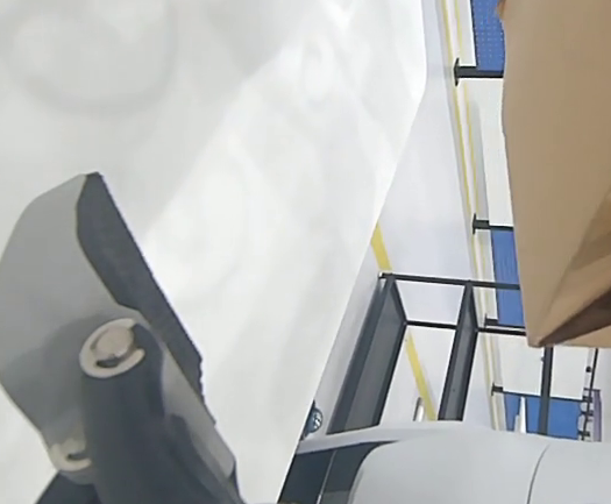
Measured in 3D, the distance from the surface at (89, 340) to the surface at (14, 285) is 0.7 inches.
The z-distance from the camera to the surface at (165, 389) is 3.3 inches.
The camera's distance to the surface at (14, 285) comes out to 3.7 inches.
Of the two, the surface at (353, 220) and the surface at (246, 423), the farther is the surface at (353, 220).
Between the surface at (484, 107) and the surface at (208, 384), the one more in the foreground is the surface at (208, 384).
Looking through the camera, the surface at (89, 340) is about 3.4 inches away.
